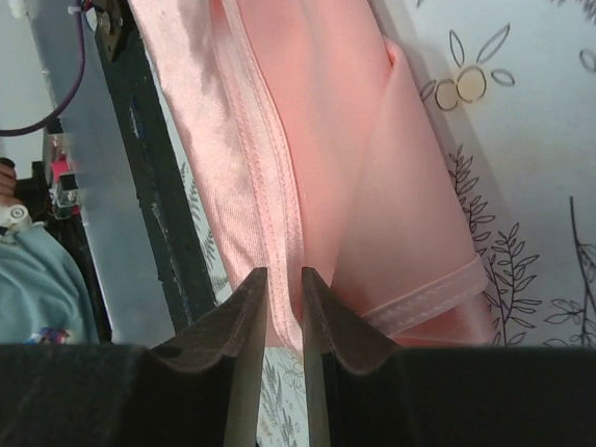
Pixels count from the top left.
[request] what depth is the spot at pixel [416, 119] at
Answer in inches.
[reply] 4.9 inches
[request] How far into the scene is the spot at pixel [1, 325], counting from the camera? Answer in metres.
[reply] 0.863 metres
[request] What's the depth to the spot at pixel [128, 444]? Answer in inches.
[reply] 1.2 inches
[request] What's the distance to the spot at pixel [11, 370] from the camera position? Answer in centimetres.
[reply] 3.2 centimetres
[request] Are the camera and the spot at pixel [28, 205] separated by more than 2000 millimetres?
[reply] no
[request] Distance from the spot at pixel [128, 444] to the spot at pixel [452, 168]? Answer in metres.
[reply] 0.119 metres
